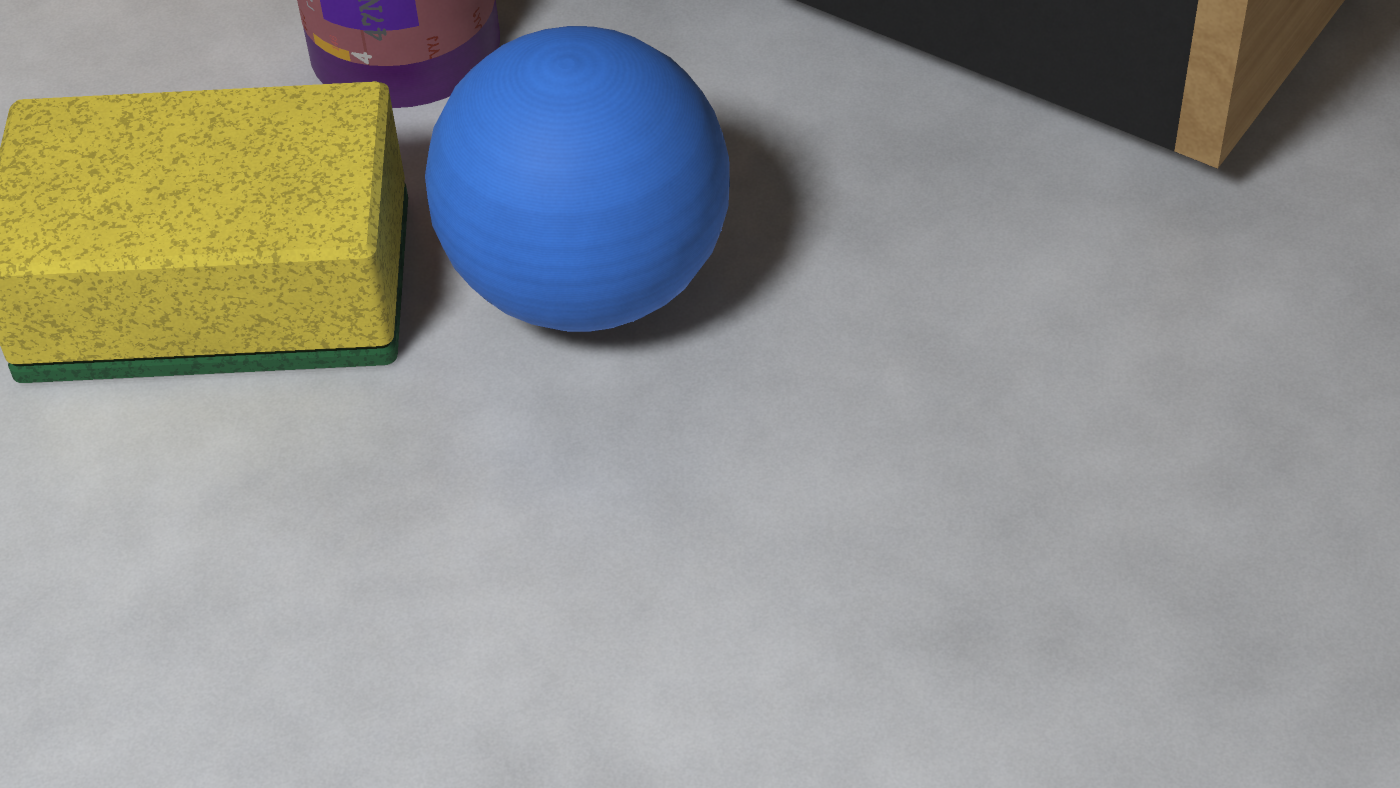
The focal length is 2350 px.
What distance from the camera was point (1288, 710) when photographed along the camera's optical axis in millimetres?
499

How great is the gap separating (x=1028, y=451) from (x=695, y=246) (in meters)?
0.091

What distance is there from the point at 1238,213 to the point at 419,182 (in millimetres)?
211

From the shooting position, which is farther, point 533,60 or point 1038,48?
point 1038,48

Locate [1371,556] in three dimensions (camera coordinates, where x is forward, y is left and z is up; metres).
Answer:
(0.525, -0.150, -0.036)

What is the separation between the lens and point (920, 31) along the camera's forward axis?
62.1 cm

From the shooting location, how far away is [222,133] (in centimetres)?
57.1

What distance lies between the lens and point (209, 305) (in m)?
0.554

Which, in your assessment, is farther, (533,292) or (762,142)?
(762,142)

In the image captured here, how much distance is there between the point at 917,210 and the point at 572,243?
0.368 feet

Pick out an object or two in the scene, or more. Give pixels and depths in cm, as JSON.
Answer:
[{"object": "sponge", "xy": [201, 232], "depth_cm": 54.8}]

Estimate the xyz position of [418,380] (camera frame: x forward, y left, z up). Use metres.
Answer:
(0.569, 0.068, 0.003)

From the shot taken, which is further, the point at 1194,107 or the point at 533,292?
the point at 1194,107

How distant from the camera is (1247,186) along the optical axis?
60.3 centimetres

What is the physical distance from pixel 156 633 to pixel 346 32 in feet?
0.584

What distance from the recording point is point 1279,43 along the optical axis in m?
0.590

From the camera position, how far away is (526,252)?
532 millimetres

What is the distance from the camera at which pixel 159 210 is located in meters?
0.554
